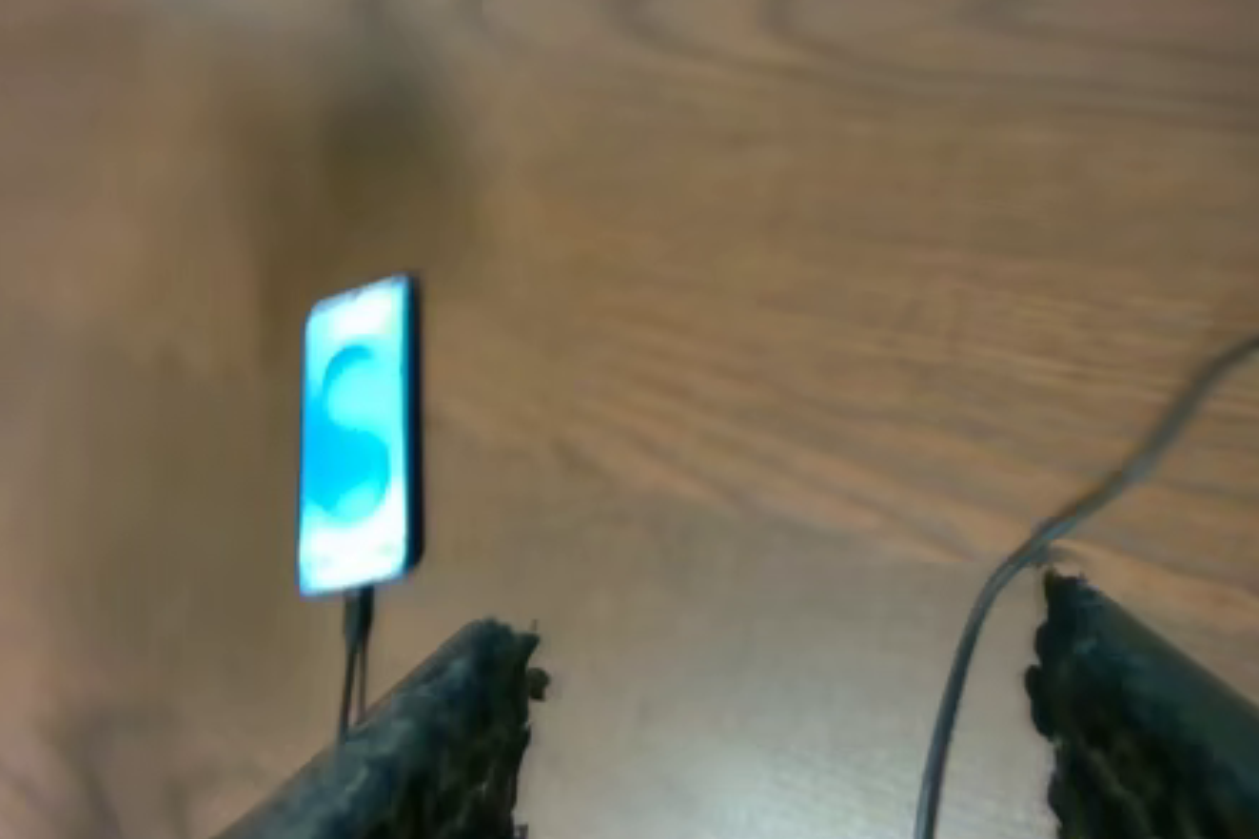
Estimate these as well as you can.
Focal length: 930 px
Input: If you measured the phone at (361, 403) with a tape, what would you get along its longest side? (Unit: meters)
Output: roughly 0.159m
